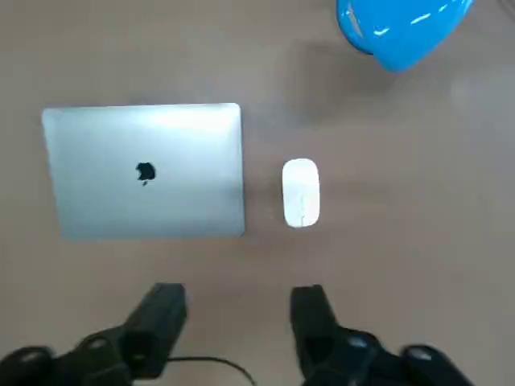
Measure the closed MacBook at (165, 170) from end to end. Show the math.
True size ≈ 30.4 cm
Opposite edges: (51, 173), (242, 169)
Apparent size = √((242 - 51)² + (173 - 169)²) = 191 px
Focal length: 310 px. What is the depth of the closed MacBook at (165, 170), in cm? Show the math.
Depth = focal length · true size / apparent size = 310 · 30.4 / 191 = 49.3 cm
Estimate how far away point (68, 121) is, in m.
0.478
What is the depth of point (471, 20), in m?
0.473
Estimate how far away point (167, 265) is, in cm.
53.0
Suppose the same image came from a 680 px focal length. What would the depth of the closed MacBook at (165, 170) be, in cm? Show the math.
Depth = focal length · true size / apparent size = 680 · 30.4 / 191 = 108.2 cm
